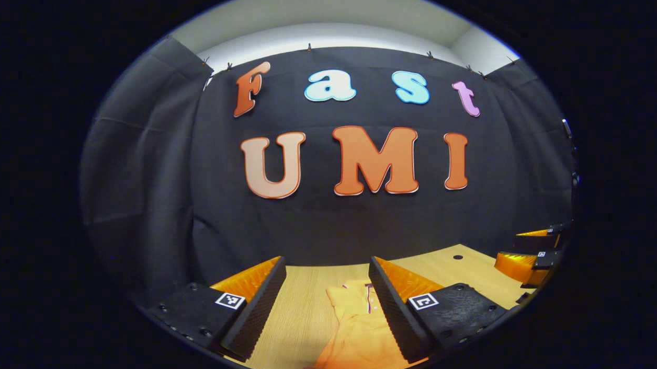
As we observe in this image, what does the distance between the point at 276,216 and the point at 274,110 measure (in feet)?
1.550

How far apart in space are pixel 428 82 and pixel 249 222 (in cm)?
108.5

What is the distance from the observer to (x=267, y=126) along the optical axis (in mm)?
581

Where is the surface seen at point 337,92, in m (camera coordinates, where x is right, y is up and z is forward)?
(0.037, 0.409, 0.560)

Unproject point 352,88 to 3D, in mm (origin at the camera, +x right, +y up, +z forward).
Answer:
(97, 432, 557)

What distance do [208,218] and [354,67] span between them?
101.8 centimetres

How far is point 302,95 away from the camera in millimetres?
567

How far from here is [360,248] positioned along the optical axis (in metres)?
0.593

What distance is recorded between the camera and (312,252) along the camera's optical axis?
60.1 cm

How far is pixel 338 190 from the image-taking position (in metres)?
0.572

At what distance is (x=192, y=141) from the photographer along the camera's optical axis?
0.606 meters

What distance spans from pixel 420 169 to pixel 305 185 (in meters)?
0.434

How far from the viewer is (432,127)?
0.551 metres

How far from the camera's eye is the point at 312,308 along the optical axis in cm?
31.5

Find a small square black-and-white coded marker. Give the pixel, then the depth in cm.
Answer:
(228, 300), 5.0 cm
